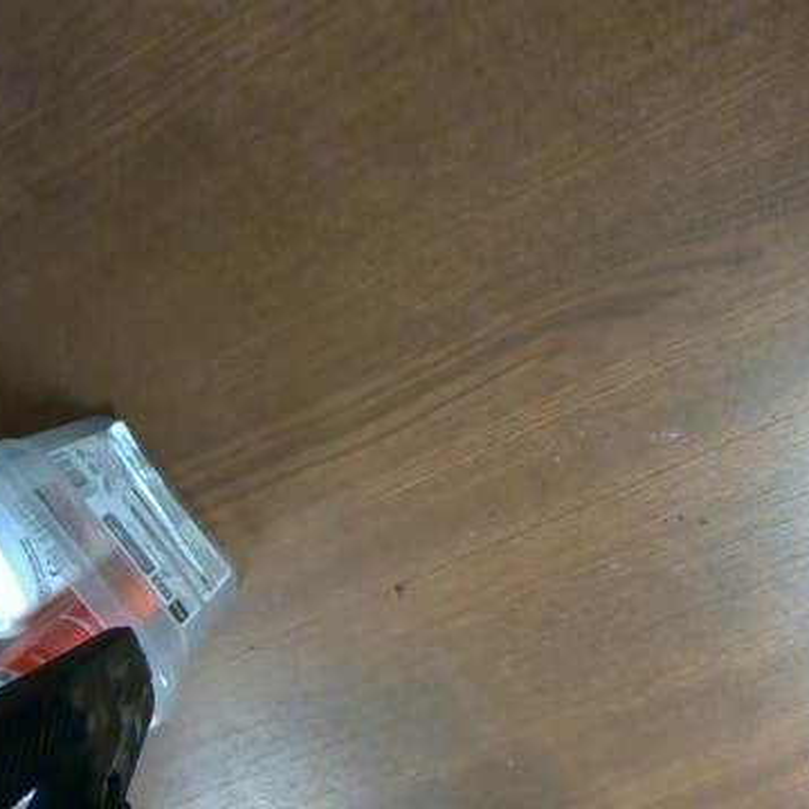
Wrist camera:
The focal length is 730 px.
**How far would the fingers have to move in a straight line to touch the container seen at (73, 486)?**
It measures 26.2 centimeters.

